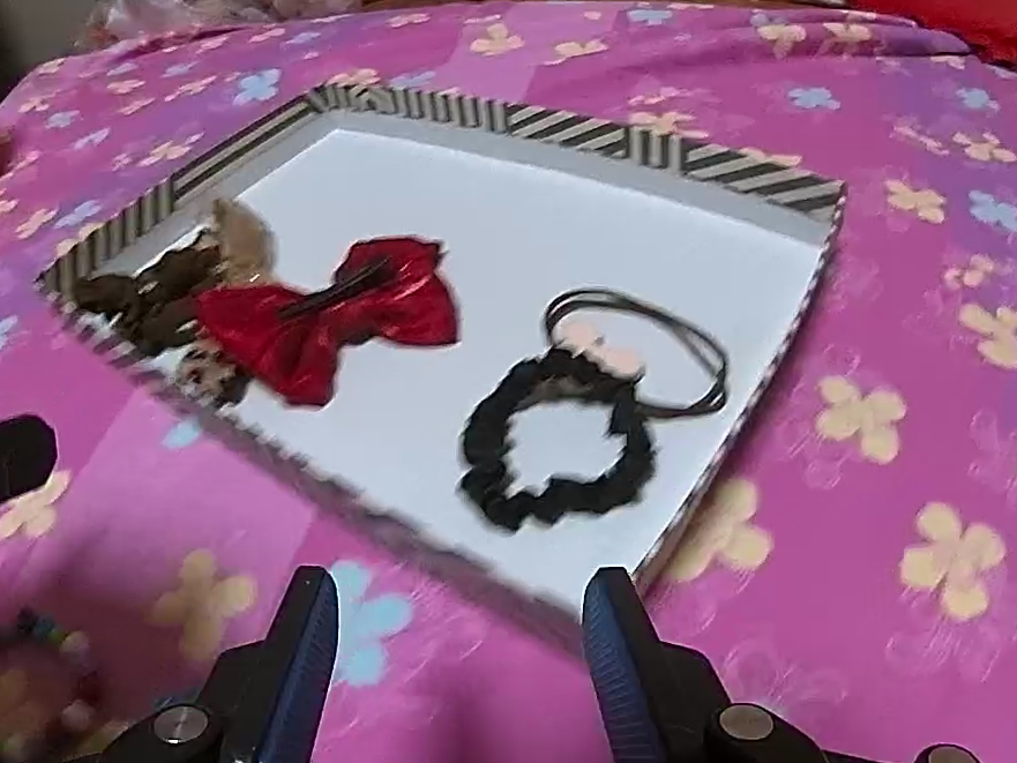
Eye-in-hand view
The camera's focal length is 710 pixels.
Say the red bow clip is blown rightward. Does it drift toward the middle or the edge of the image?

The middle

Suppose the camera were aimed squarely at the red bow clip. Which way, left or right, should it pan to center the black scrunchie?

Right

